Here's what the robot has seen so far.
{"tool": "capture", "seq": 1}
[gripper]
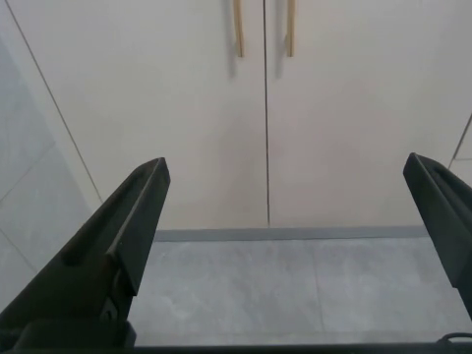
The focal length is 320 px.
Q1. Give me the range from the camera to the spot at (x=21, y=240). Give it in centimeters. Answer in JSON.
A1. {"value_cm": 60.8}

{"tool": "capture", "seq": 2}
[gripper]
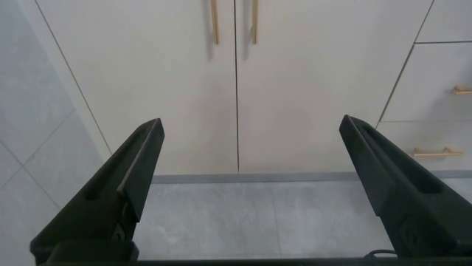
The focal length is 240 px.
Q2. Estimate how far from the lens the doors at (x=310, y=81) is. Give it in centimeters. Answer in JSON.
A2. {"value_cm": 60.5}

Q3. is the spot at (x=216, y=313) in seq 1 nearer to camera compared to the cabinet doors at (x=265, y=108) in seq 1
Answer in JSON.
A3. {"value": false}

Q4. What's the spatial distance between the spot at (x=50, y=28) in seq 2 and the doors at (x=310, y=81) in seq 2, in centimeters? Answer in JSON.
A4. {"value_cm": 60.6}

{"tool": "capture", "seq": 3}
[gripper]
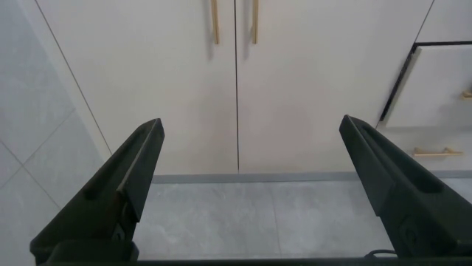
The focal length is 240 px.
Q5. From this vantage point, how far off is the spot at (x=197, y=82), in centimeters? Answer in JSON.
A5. {"value_cm": 60.5}

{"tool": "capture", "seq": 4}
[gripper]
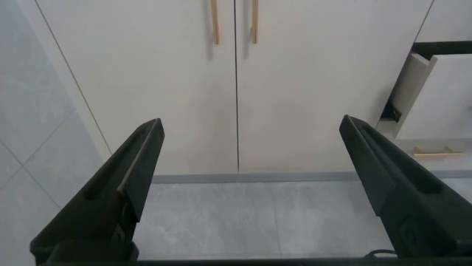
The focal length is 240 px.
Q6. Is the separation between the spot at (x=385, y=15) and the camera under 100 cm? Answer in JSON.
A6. {"value": true}

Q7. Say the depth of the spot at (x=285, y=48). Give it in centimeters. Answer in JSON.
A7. {"value_cm": 55.1}

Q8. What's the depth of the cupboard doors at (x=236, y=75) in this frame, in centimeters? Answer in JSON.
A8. {"value_cm": 59.5}

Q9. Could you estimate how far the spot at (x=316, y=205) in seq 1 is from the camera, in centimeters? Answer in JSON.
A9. {"value_cm": 77.8}

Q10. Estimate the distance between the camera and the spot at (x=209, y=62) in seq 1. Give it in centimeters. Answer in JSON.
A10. {"value_cm": 57.3}

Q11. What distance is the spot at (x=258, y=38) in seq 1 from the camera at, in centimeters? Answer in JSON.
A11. {"value_cm": 54.2}

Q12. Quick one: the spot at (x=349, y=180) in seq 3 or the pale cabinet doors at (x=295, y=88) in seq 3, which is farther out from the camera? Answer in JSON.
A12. {"value": "spot at (x=349, y=180) in seq 3"}

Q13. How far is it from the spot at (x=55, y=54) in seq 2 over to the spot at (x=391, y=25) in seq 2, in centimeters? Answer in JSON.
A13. {"value_cm": 76.3}

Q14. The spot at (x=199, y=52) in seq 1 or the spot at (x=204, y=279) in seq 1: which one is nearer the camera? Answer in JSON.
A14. {"value": "spot at (x=199, y=52) in seq 1"}

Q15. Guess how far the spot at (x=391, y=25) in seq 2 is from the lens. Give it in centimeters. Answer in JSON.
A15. {"value_cm": 51.8}

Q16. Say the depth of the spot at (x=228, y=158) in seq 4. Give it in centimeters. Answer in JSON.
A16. {"value_cm": 78.8}

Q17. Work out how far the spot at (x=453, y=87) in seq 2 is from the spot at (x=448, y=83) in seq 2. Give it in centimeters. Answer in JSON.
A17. {"value_cm": 2.5}

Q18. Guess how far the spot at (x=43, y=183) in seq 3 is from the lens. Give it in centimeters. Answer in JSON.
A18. {"value_cm": 54.7}

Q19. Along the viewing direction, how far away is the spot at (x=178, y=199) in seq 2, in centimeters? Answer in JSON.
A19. {"value_cm": 88.6}

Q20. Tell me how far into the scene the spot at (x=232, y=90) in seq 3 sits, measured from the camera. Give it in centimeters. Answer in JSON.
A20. {"value_cm": 62.1}

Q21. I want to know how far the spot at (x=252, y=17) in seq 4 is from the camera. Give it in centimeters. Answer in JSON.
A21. {"value_cm": 48.8}

